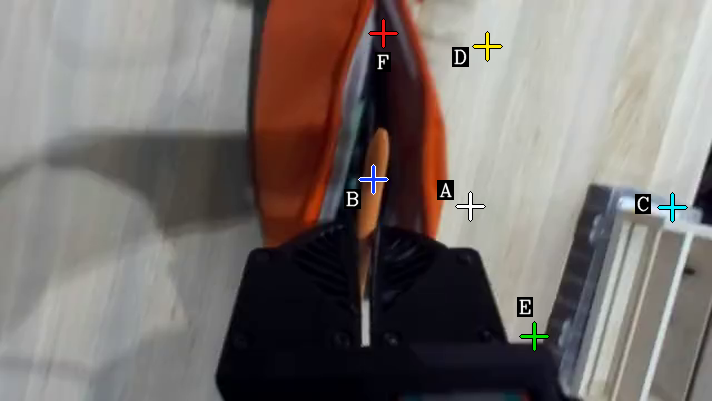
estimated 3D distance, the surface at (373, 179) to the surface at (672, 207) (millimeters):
387
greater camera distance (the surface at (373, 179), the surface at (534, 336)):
surface at (534, 336)
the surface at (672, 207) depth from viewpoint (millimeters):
419
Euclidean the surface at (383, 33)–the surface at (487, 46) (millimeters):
170
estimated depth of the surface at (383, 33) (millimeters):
199
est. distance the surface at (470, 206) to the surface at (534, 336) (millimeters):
165
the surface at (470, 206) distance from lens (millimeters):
353
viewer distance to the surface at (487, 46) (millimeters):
334
